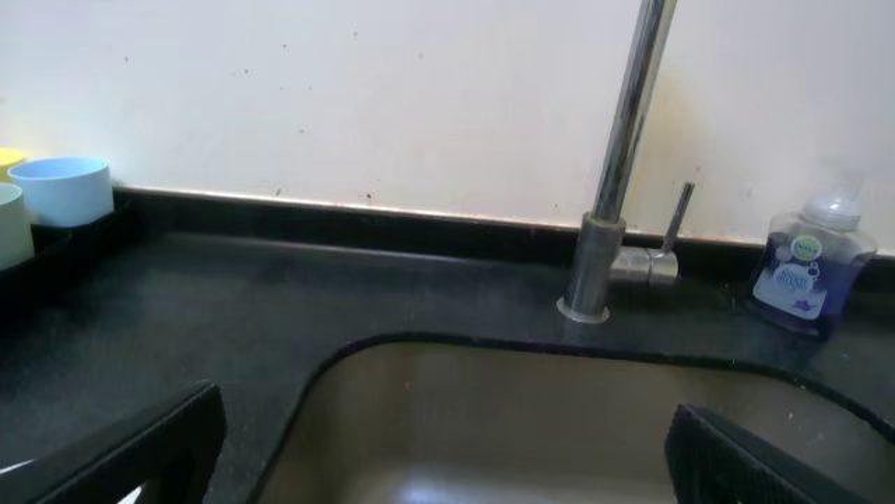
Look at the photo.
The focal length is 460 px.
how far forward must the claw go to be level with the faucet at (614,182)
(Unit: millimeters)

266

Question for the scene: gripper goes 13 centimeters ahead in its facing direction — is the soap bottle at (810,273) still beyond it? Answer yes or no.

yes

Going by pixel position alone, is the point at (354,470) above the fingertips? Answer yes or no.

no

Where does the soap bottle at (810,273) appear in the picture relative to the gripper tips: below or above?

above

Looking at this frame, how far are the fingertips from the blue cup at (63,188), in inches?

17.5

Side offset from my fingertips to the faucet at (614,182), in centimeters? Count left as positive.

-11.1

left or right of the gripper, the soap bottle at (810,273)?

right

